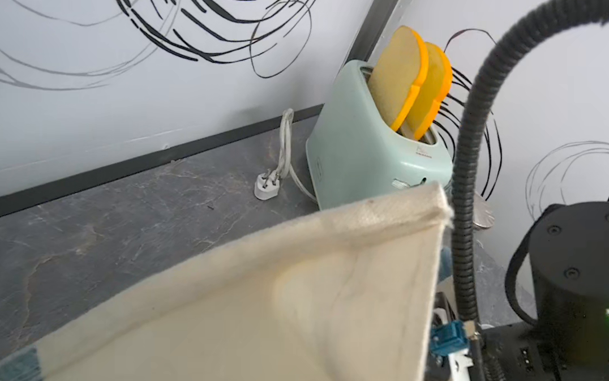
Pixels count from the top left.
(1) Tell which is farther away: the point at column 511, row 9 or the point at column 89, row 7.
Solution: the point at column 511, row 9
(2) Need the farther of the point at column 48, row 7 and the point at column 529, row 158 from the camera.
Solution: the point at column 529, row 158
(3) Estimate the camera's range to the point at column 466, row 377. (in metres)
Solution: about 0.167 meters
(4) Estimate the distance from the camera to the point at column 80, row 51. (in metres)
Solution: about 0.416 meters
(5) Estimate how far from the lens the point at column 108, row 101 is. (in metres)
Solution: about 0.466 meters
